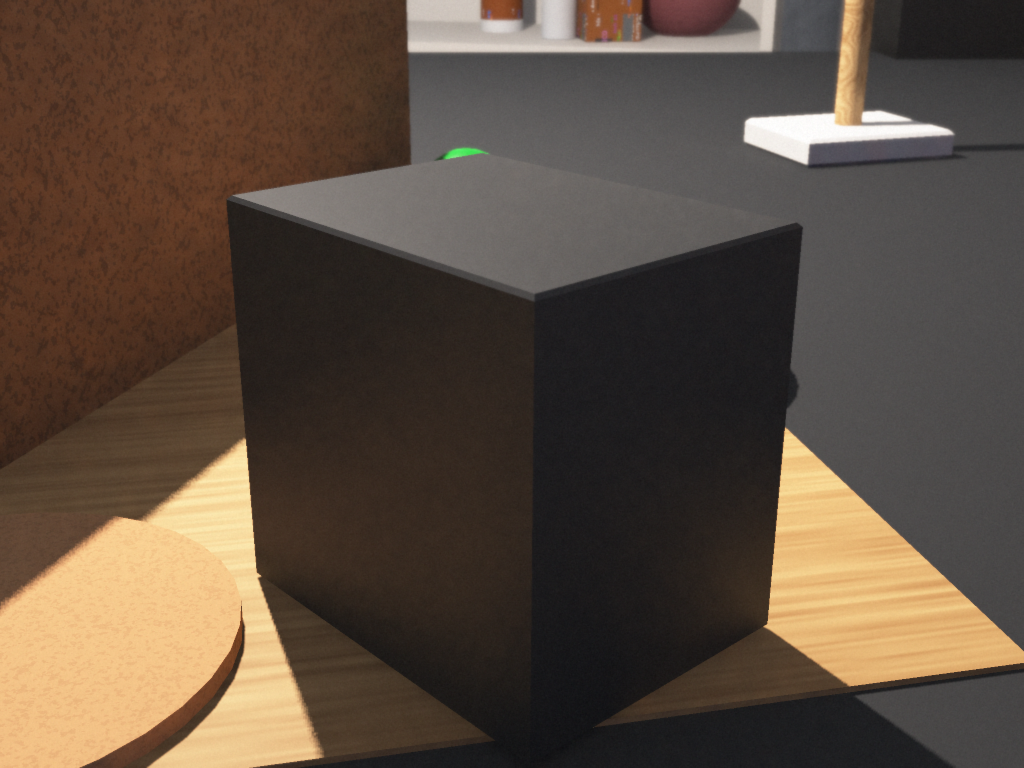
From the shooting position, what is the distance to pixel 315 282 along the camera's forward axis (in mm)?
218

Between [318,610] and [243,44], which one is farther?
[243,44]

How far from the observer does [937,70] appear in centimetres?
102.4

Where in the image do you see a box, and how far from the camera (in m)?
(516, 427), 0.187 m

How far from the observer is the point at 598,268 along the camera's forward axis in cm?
19.0

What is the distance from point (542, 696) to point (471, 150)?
327 millimetres

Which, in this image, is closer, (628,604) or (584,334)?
(584,334)

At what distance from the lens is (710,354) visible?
0.684 ft

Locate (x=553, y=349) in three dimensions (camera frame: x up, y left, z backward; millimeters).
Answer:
(5, -6, -182)

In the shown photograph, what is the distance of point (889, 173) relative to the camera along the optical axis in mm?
649

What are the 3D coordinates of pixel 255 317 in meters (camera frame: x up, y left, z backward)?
(0.013, 0.048, -0.237)

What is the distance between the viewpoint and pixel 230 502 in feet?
0.97

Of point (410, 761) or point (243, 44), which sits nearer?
point (410, 761)

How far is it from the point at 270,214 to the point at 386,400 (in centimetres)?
4.2

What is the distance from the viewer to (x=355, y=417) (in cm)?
21.9

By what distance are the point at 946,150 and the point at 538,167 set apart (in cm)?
49.1

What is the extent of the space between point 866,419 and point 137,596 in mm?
200

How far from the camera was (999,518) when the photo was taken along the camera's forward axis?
0.957 feet
